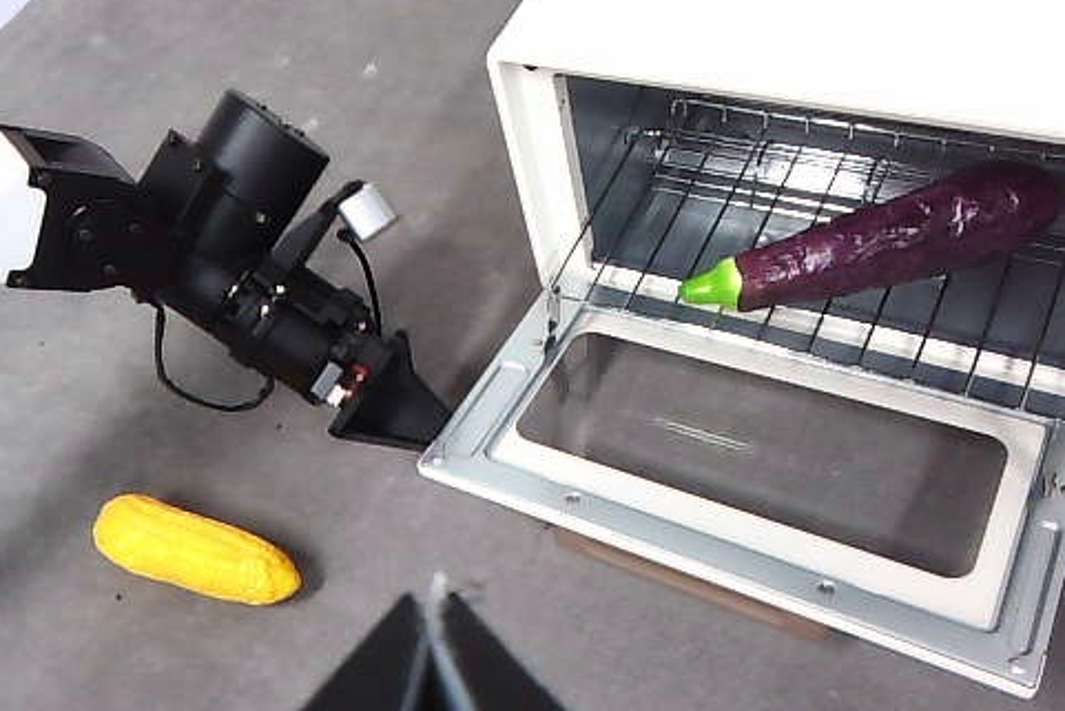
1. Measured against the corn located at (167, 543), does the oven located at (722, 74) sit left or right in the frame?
right
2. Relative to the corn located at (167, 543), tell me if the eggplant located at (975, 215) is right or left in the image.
right
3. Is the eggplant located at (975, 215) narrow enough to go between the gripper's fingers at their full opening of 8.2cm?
yes
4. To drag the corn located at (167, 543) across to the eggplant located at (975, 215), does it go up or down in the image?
up
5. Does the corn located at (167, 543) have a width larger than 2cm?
yes
